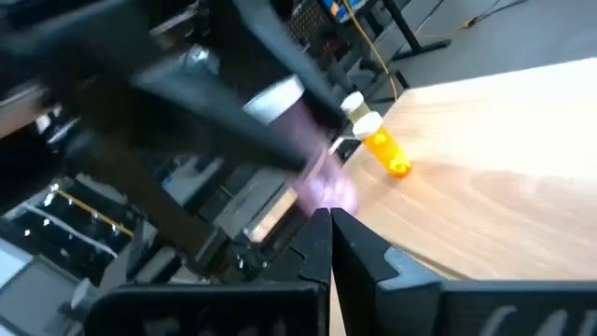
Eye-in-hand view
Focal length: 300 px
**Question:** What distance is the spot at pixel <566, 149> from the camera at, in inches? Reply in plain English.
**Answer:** The distance from the camera to the spot at pixel <566, 149> is 7.5 inches.

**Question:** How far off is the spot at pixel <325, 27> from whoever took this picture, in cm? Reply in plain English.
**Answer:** The spot at pixel <325, 27> lies at roughly 222.6 centimetres from the camera.

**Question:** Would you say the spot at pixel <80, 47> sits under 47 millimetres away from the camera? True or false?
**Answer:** false

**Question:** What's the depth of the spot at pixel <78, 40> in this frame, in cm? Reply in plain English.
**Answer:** Along the camera's viewing axis, the spot at pixel <78, 40> is 10.1 centimetres out.

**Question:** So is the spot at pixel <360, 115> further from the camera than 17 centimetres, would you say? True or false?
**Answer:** true

